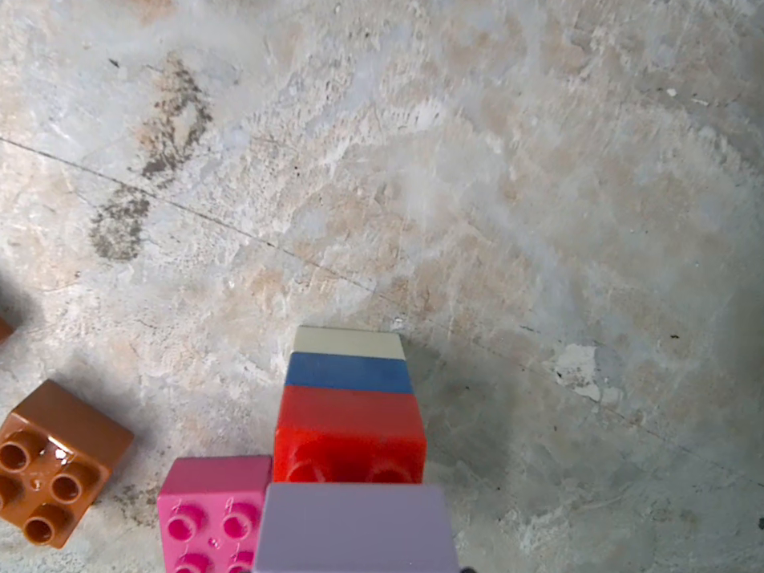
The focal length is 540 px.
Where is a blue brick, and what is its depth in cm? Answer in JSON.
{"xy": [327, 371], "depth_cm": 13.7}
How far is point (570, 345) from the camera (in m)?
0.167
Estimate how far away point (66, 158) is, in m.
0.150
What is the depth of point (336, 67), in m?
0.145
